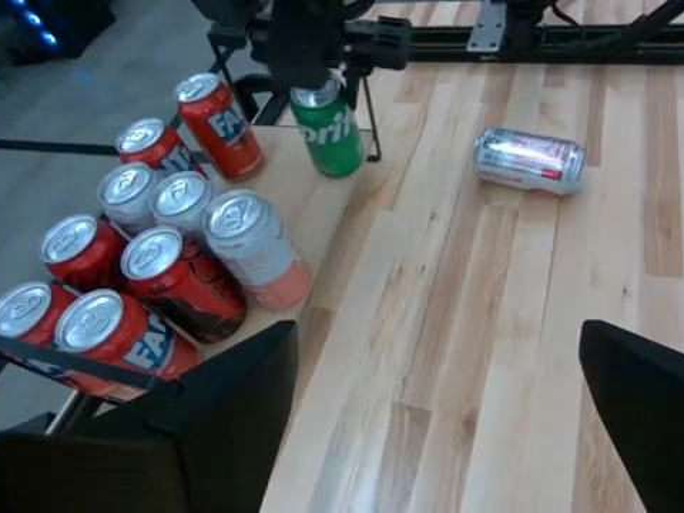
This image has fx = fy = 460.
Is the green can at [325, 116] still farther away than 20 inches along the line the tool tip is pointing? Format: JSON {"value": false}
Need the left-right offset of the green can at [325, 116] wrt the fingertips. I need it in inches. Format: JSON Positive means right. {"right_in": -3.6}
How far is it, along the gripper's heading, from the fingertips to the silver can at [128, 184] (inches)? Format: JSON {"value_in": 13.5}
I need to center on the silver can at [128, 184]. Shift left or right? Format: JSON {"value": "left"}
